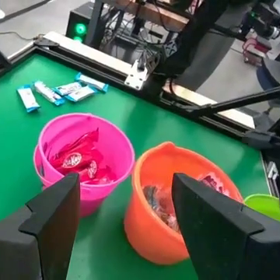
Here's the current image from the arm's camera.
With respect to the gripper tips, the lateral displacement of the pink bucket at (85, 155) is 4.5 cm to the left.
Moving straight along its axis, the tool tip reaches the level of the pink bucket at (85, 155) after 28.3 cm.
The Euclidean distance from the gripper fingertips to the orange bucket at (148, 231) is 23.4 cm.
